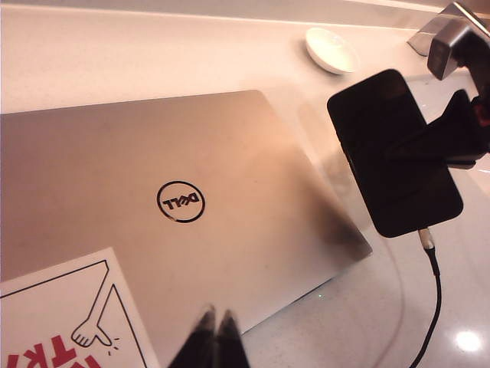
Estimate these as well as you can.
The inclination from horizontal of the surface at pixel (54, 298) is 1°.
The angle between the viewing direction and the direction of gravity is 42°.
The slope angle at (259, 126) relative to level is 0°.
